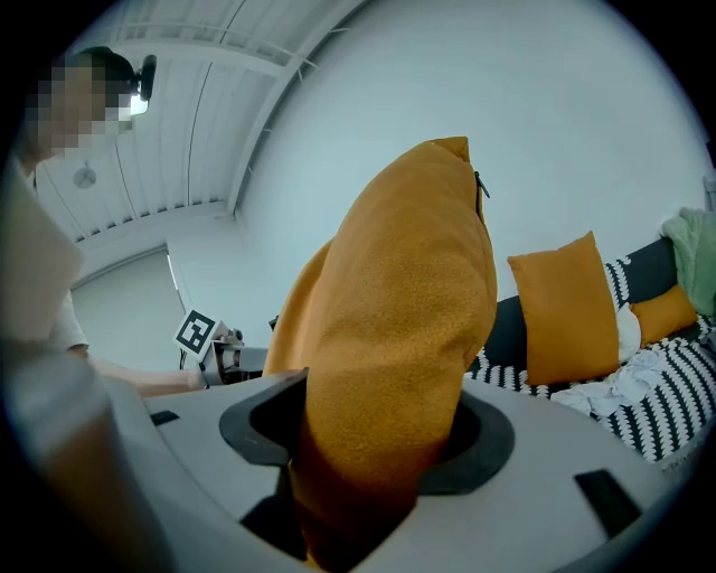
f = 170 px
how far is it the surface at (x=248, y=196) to the surface at (x=311, y=241) Answer: about 1.32 metres
how far is it the surface at (x=505, y=367) to the surface at (x=501, y=296) Answer: about 0.34 metres
how far is it the surface at (x=246, y=179) to the surface at (x=380, y=147) Answer: about 1.87 metres
